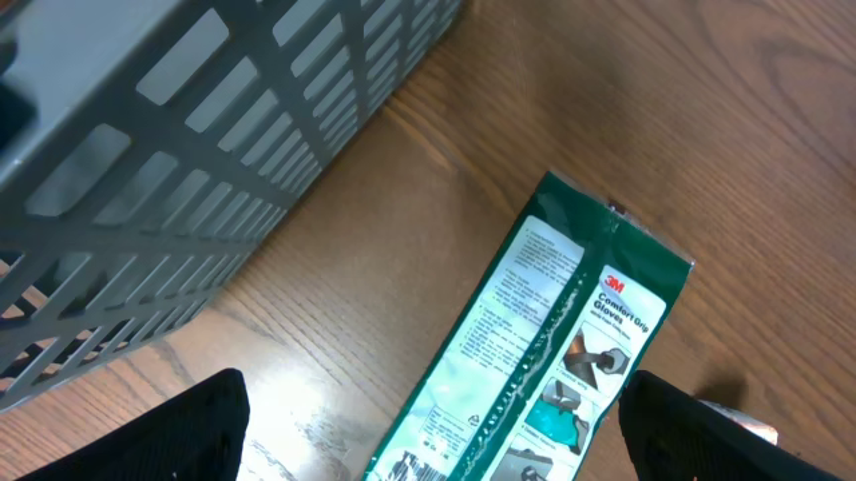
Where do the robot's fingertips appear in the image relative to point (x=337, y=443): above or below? In the image, the robot's fingertips are above point (x=337, y=443).
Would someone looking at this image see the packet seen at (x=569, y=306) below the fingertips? No.
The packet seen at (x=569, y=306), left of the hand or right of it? Easy: right.
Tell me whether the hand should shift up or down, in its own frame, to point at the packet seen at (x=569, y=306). You'd move down.
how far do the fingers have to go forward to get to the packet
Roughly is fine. Roughly 0.20 m ahead of the tips.
